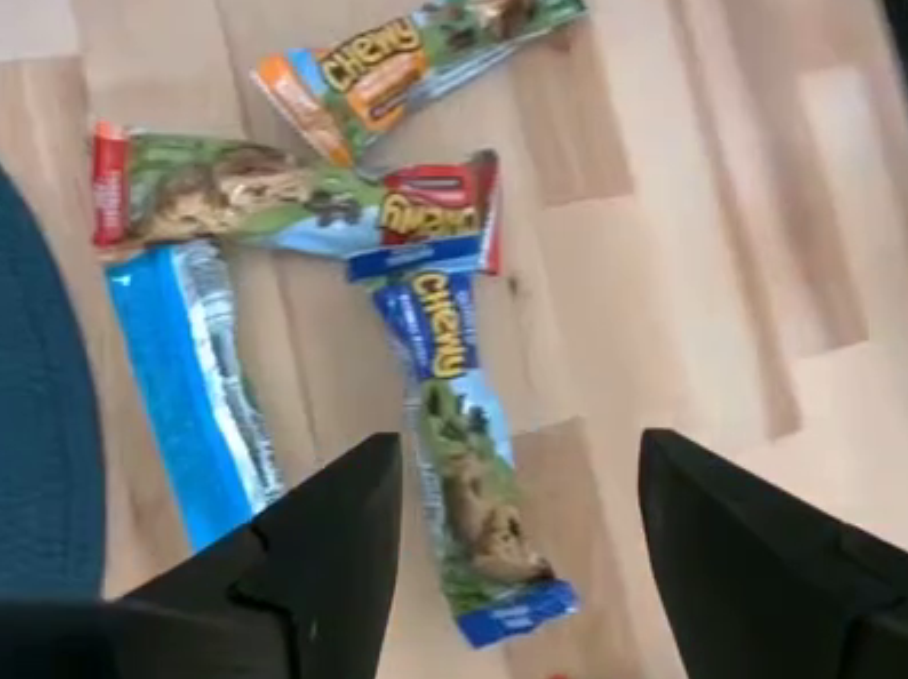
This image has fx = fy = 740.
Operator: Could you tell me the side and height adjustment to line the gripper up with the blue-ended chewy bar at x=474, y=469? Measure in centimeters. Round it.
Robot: left: 1, then down: 6
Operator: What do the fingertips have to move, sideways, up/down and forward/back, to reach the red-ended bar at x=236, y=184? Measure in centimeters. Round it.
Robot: left: 7, then up: 2, then forward: 12
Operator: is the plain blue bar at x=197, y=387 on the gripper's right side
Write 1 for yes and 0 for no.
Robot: 0
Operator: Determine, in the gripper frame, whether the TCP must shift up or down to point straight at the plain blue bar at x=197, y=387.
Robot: down
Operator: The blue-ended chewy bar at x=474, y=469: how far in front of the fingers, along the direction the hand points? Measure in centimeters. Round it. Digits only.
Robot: 10
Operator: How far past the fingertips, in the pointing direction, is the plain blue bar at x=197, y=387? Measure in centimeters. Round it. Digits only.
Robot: 9
